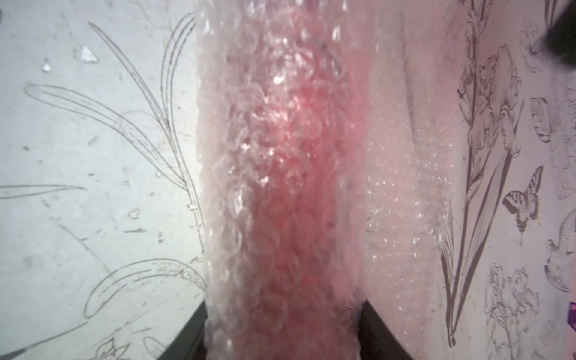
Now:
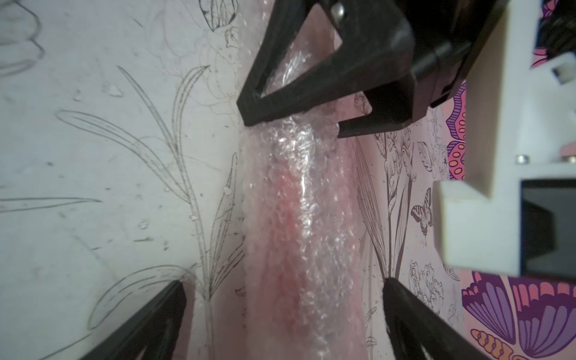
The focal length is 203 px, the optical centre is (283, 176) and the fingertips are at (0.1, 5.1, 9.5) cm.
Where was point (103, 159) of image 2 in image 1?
[83, 140]
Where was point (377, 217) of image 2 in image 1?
[447, 206]
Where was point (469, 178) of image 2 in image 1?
out of view
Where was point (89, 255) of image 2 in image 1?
[78, 246]
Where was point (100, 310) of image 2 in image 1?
[94, 300]
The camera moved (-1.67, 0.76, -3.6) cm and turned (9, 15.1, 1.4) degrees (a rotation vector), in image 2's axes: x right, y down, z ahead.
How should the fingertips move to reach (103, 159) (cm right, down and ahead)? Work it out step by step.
Same point in image 1: (83, 140)
Lens distortion: small
With the camera's turn undone = (83, 140) rotated by (-9, -15.1, -1.4) degrees = (-59, 172)
Disparity in x = -59 - 103 = -162 px
Pixels from centre = -59 - 283 = -342 px
Depth = (focal length · move right - pixels from centre · move ahead) / disparity = (203 · (-1.67) - (-342) · (-3.6)) / (-162) = (-339.01 - 1231.2) / (-162) = -1570.21 / (-162) = 9.7 cm
Right of the camera = (x - centre x) · depth / focal length = (103 - 283) · 9.7 / 203 = -8.6 cm
Down from the camera = (y - centre y) · depth / focal length = (159 - 176) · 9.7 / 203 = -0.8 cm
Offset = (right, down, depth) - fingertips = (-8.6, -0.8, 9.7) - (0.1, 5.1, 9.5) = (-8.7, -5.9, 0.2) cm
Would closing now pinch that exact spot? no
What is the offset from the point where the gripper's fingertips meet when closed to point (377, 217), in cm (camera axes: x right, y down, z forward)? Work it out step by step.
Same point in image 1: (447, 206)
Lens distortion: small, but non-square pixels can throw off triangulation
Estimated depth ≈ 24.0 cm
Right of the camera ≈ 11.1 cm
Down from the camera ≈ 4.5 cm
Offset = (right, down, depth) - fingertips = (11.1, 4.5, 24.0) - (0.1, 5.1, 9.5) = (11.0, -0.6, 14.5) cm
Would closing now pinch that exact spot? no
